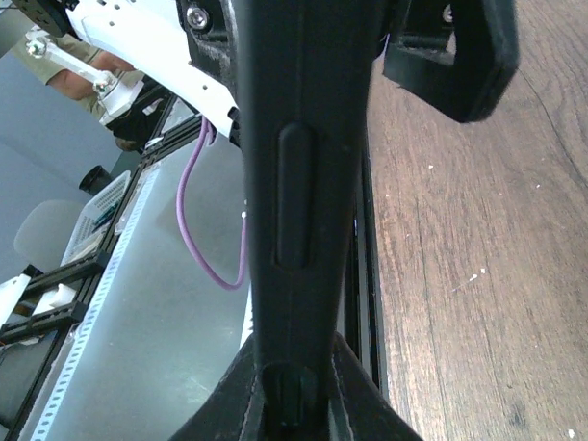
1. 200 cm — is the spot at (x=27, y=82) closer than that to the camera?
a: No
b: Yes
a
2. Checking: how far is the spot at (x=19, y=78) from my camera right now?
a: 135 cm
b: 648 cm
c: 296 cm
c
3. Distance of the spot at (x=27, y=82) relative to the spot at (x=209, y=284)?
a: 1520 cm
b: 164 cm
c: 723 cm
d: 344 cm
d
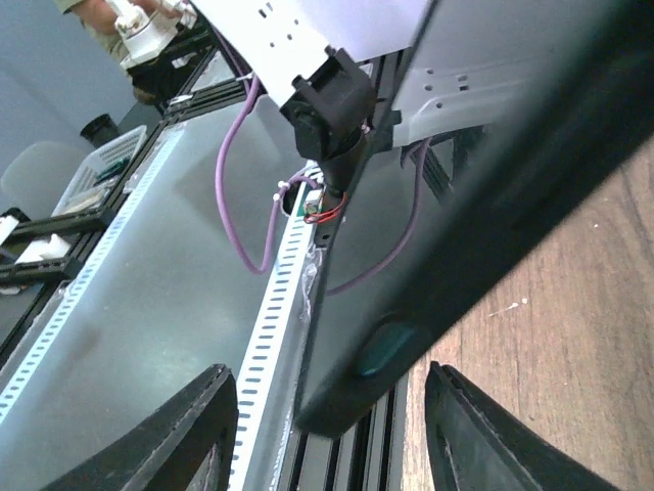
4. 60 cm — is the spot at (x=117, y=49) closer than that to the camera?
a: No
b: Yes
a
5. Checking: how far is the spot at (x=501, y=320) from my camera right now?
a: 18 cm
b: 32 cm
b
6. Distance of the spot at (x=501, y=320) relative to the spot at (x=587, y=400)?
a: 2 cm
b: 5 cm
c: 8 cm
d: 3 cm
c
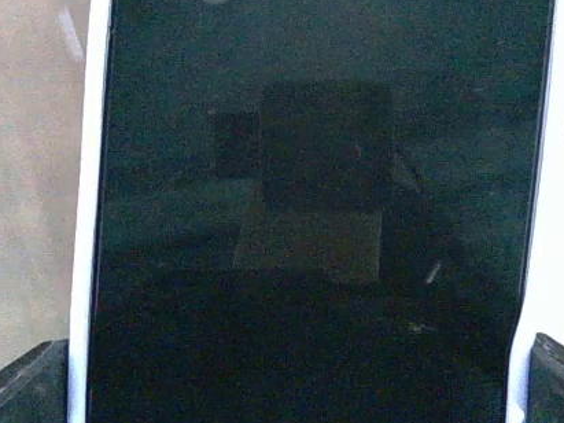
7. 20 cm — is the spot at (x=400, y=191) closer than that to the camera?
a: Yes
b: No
a
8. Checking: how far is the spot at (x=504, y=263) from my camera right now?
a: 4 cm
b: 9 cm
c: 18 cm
b
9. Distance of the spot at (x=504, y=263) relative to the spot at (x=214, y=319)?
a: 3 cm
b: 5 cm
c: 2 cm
b
